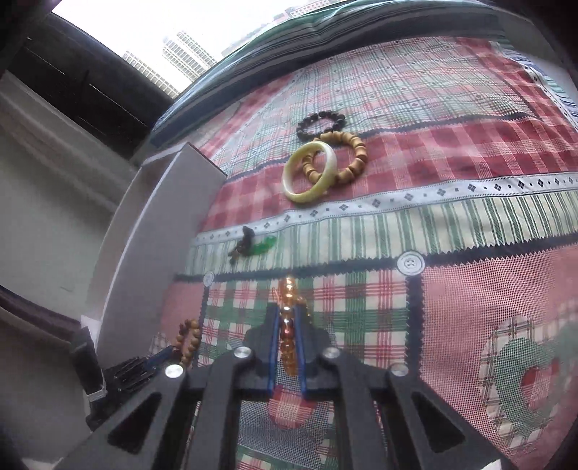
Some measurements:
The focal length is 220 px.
What is the depth value of the spot at (120,346)?
A. 12.7 cm
B. 27.1 cm

B. 27.1 cm

Give me the range from the camera to the spot at (215,222).
A. 274.9 cm
B. 135.2 cm
C. 32.7 cm
D. 66.5 cm

C. 32.7 cm

does the spot at (216,70) sit closer to the lens than the spot at (194,294) does
A. No
B. Yes

A. No

